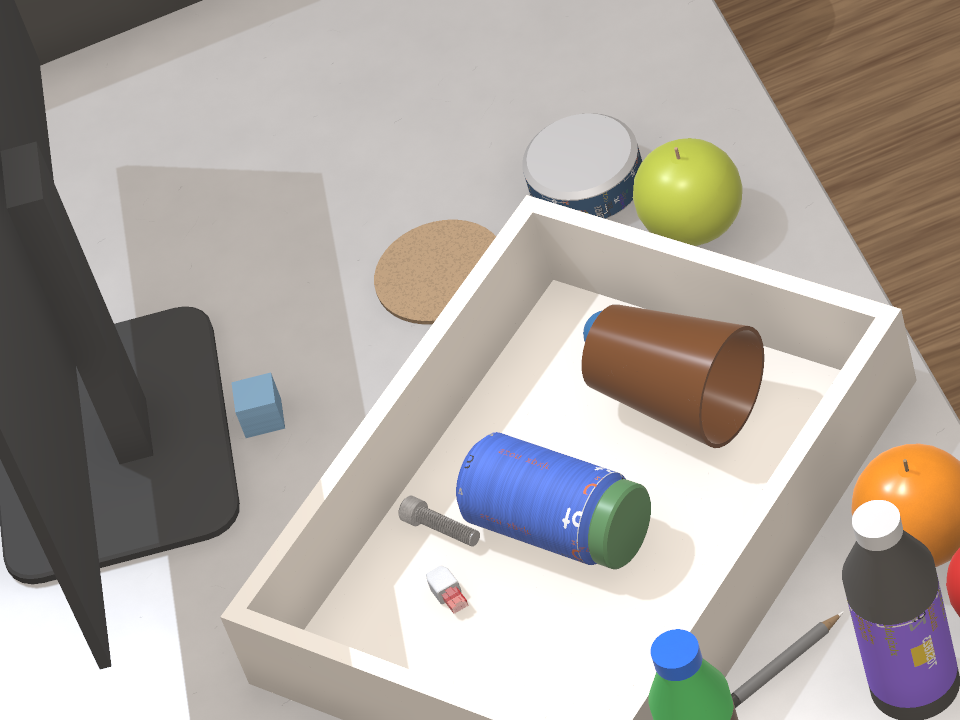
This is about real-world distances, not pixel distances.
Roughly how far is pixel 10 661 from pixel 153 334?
0.948 ft

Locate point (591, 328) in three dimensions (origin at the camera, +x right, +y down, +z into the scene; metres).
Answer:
(0.076, -0.022, 2.924)

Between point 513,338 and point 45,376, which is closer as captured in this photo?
point 45,376

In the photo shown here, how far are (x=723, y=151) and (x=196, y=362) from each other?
0.406 meters

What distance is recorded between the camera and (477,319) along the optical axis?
2.984 metres

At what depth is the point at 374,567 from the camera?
292.3 centimetres

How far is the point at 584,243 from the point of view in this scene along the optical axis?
9.849 ft

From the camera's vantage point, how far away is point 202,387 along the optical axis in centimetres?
305.7

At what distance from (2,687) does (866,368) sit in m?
0.628

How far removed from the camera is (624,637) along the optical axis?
2.837 m

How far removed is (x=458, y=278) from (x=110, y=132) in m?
0.343

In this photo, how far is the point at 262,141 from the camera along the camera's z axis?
322.1 cm

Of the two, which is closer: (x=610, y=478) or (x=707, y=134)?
(x=610, y=478)

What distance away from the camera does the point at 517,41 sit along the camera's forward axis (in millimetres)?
3232

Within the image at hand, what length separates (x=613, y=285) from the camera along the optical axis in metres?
3.023

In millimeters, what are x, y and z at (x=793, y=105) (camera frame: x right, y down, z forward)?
(302, -245, 4132)

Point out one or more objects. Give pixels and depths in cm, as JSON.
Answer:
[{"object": "cup", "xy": [677, 369], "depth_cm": 287.8}, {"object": "can", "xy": [584, 164], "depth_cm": 308.3}]

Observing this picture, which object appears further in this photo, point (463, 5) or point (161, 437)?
point (463, 5)
